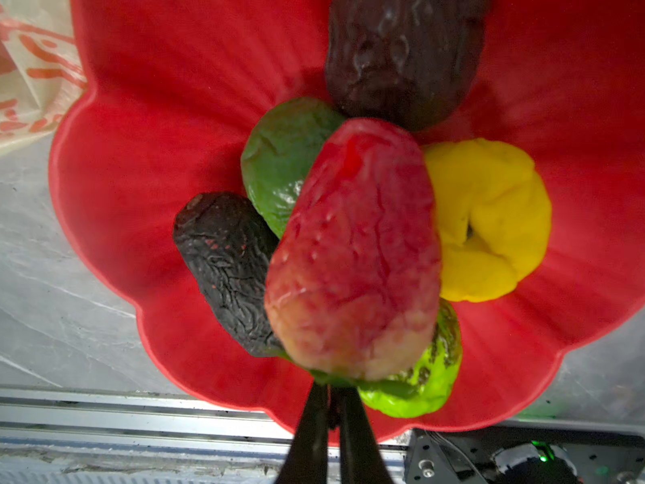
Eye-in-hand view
remaining TCP advance to the red flower-shaped dish seen at x=587, y=89 ... 5.9 cm
the red flower-shaped dish seen at x=587, y=89 horizontal side vs hand ... right
